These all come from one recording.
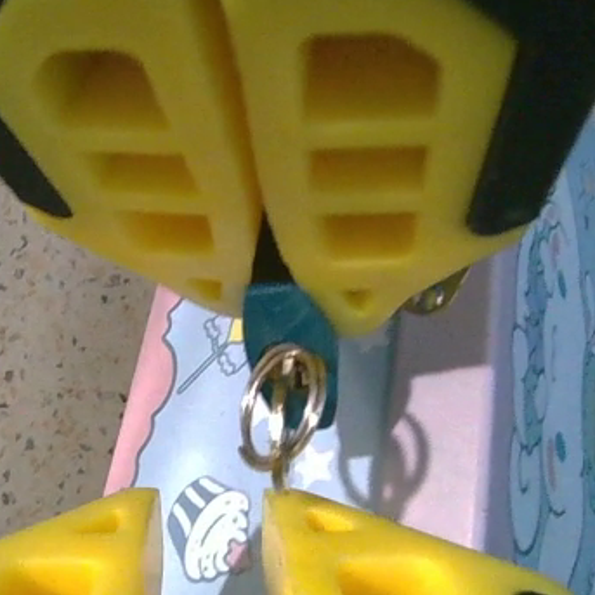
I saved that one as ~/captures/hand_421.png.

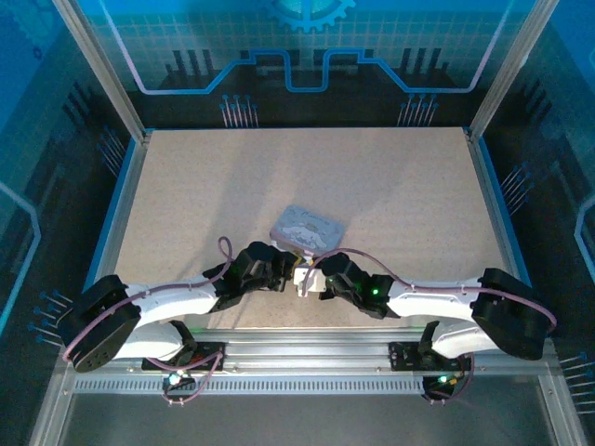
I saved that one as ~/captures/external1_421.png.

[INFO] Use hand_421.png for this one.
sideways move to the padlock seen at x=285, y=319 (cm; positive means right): 0.9
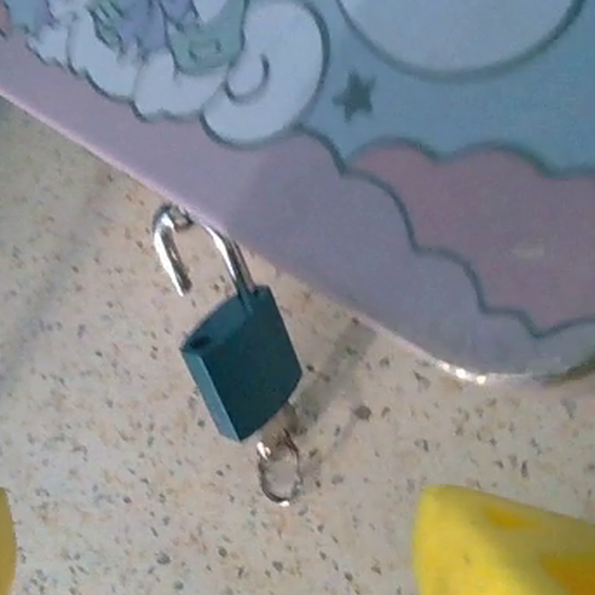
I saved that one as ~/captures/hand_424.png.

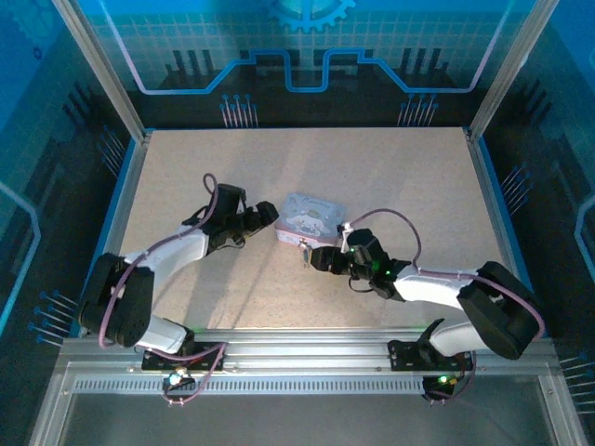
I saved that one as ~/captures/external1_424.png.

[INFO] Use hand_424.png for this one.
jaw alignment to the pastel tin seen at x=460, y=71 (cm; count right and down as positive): [2.6, -5.9]
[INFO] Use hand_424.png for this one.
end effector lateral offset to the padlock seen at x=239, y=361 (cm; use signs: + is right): 0.6
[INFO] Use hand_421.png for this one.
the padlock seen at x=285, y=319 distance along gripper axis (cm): 0.6
